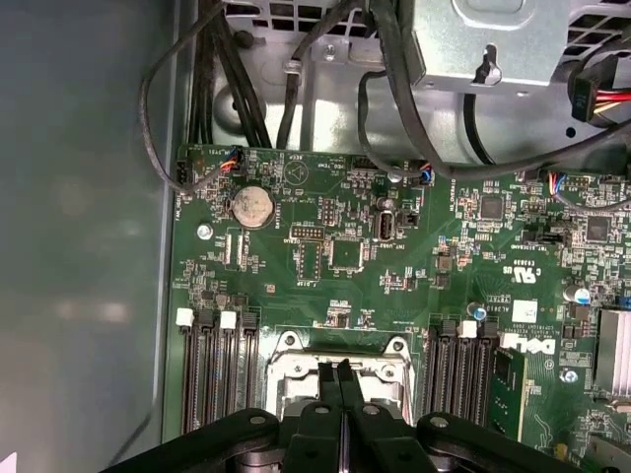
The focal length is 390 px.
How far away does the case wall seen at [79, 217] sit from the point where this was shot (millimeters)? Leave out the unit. 116
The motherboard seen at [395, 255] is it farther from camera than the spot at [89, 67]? yes
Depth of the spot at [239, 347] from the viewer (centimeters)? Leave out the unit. 19.6
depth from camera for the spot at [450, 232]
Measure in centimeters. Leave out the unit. 20.2
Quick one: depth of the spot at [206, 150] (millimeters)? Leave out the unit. 197
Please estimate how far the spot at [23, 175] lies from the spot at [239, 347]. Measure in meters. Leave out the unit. 0.130
